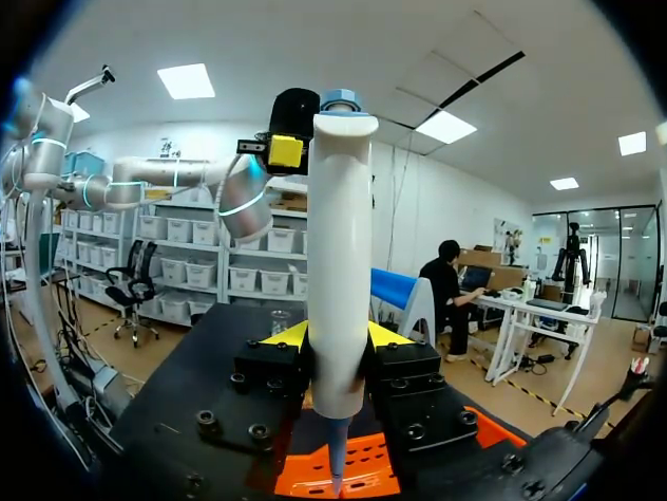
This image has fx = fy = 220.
The surface at (x=291, y=86) lies at roughly 179 cm from the camera.
Measured from the camera, the white pipette located at (x=341, y=259) is 8 cm away.
Of the surface at (x=464, y=388) and the surface at (x=365, y=79), the shallower in depth is the surface at (x=464, y=388).
The distance of the surface at (x=365, y=79) from the surface at (x=464, y=388) is about 286 cm.
From the surface at (x=438, y=266) to the white pipette located at (x=341, y=259) it is 189 cm.
Taking depth into account, the surface at (x=291, y=86) and the surface at (x=179, y=87) are 129 cm apart.
